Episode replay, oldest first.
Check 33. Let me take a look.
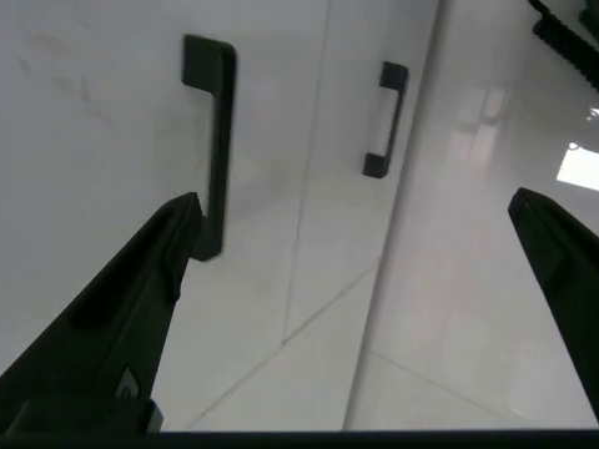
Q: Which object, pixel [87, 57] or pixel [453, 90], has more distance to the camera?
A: Farther: pixel [453, 90]
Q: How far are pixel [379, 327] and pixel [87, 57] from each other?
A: Roughly 553 mm in a straight line.
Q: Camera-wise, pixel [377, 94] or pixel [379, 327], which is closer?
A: Pixel [377, 94] is closer.
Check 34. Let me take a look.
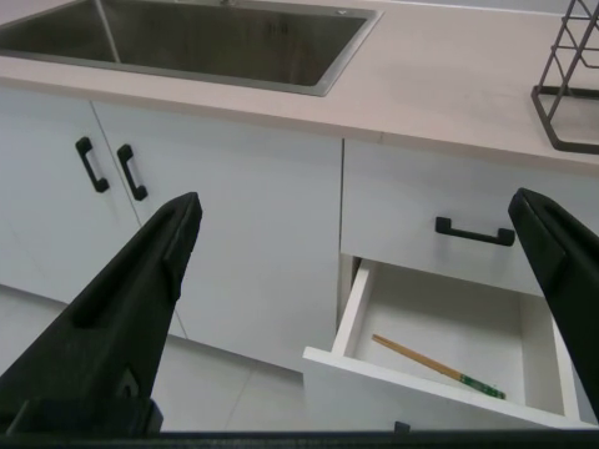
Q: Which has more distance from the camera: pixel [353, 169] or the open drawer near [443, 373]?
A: It would be the open drawer near [443, 373].
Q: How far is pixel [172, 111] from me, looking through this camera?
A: Estimated at 560 mm.
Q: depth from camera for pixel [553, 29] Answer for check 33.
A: Its depth is about 358 mm.
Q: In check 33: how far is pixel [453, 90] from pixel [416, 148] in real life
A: It's about 83 mm.
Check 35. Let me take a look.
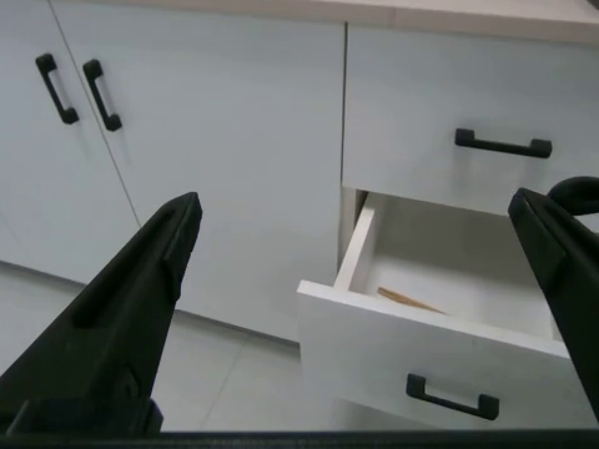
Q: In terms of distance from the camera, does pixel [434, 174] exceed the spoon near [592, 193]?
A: Yes
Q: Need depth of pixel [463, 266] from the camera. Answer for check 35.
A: It's 666 mm away.
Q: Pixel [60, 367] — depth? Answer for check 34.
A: It's roughly 72 mm from the lens.
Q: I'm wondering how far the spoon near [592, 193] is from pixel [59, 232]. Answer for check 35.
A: About 914 mm apart.
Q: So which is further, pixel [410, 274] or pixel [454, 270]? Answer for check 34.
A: Pixel [410, 274] is further.
